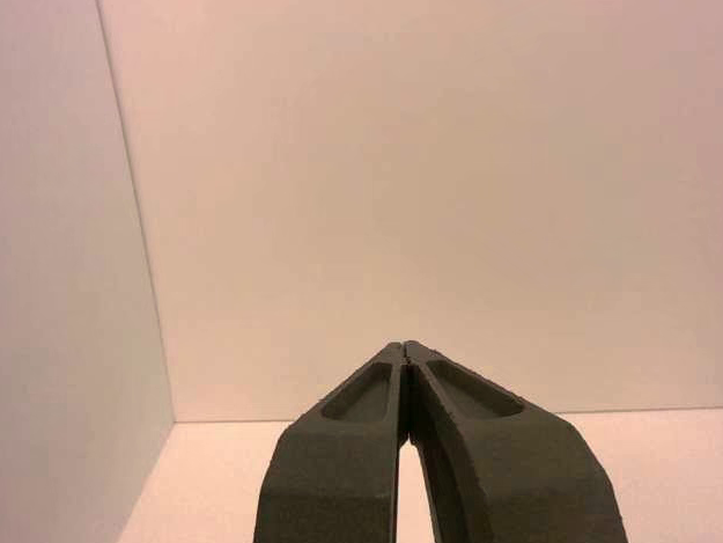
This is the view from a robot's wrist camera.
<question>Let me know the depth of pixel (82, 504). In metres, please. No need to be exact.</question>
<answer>About 0.47 m.</answer>
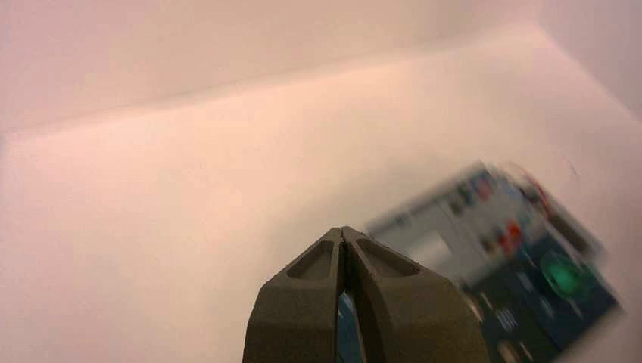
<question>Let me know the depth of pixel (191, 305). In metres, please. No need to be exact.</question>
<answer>About 0.41 m.</answer>
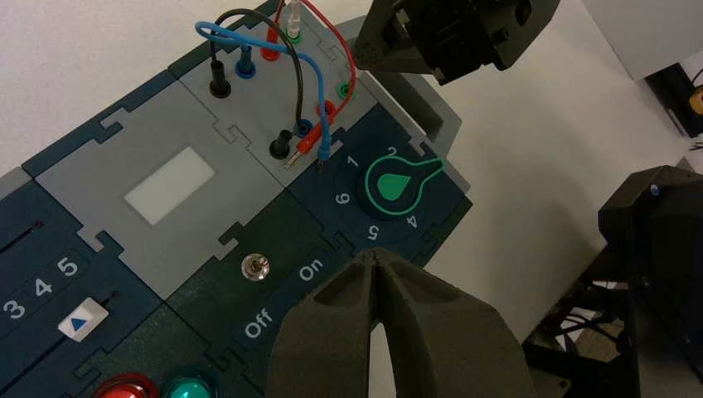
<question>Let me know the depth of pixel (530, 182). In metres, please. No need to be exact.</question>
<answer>About 0.41 m.</answer>
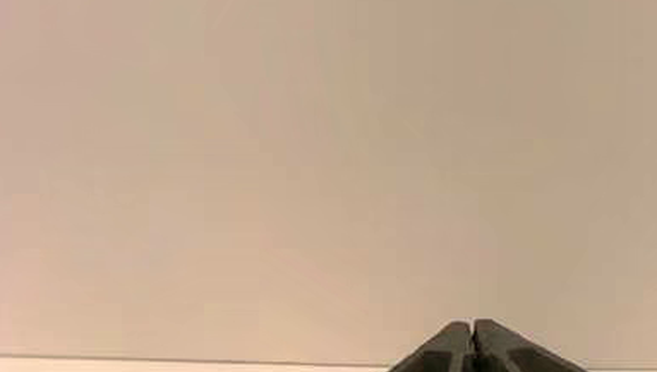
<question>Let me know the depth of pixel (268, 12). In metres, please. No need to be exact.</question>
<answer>About 0.55 m.</answer>
